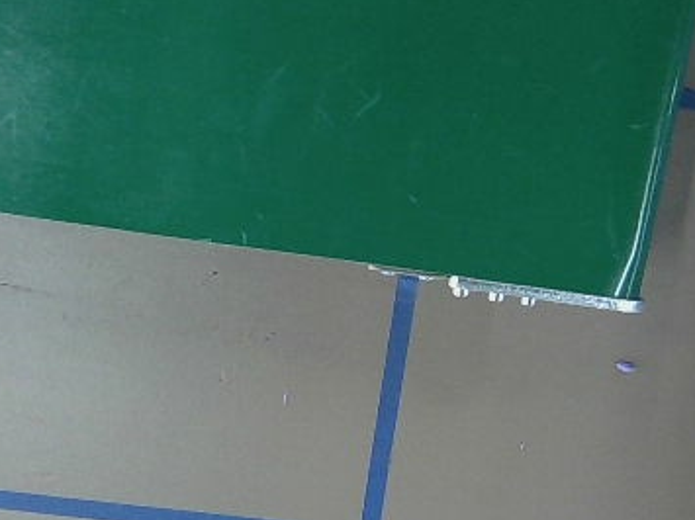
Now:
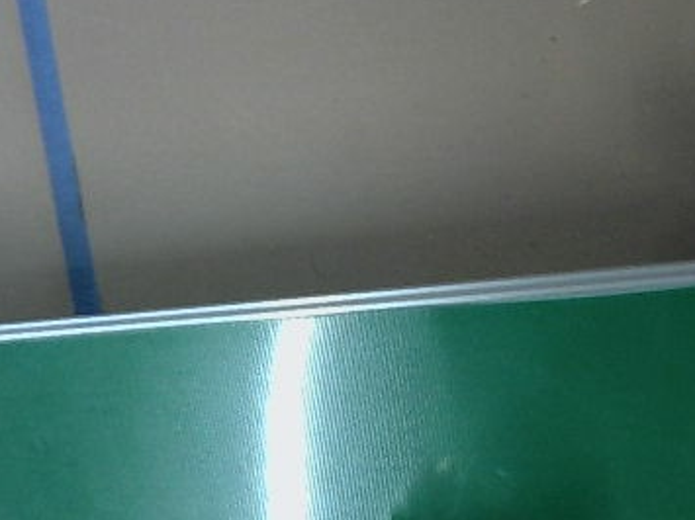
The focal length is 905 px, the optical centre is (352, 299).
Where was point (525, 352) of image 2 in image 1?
out of view
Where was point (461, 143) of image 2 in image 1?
out of view
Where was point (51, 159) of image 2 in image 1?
out of view
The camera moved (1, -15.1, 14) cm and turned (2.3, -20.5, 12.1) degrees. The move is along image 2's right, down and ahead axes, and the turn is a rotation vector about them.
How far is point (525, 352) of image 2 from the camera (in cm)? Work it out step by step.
Match in image 1: out of view, so can't triangulate
Estimated depth ≈ 20.0 cm
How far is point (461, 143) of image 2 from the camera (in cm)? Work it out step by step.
Match in image 1: out of view, so can't triangulate
Estimated depth ≈ 25.9 cm
